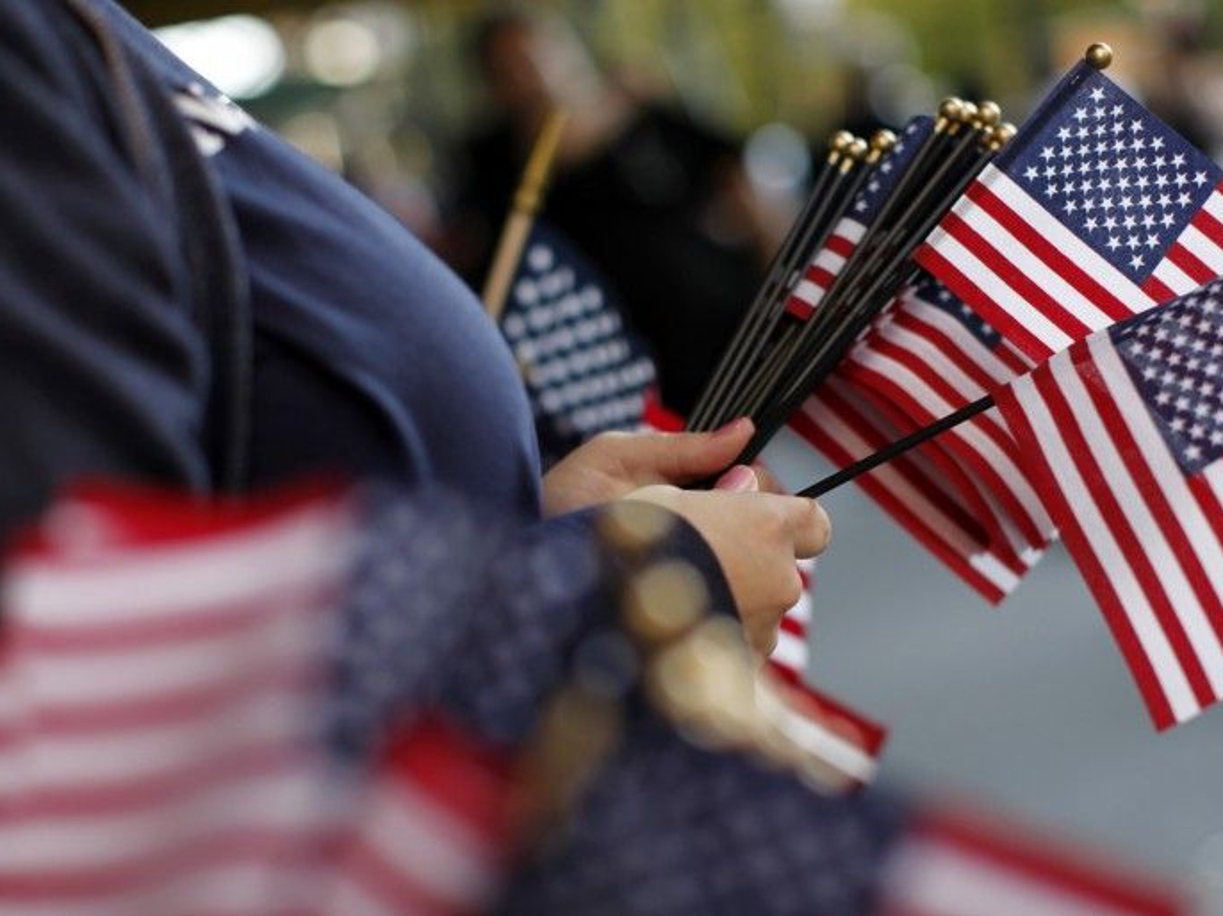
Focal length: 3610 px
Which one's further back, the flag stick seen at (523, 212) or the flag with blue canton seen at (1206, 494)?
flag stick
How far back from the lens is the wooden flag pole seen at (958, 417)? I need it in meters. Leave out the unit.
1.152
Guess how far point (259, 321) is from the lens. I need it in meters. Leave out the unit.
0.939
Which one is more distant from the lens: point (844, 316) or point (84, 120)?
point (844, 316)
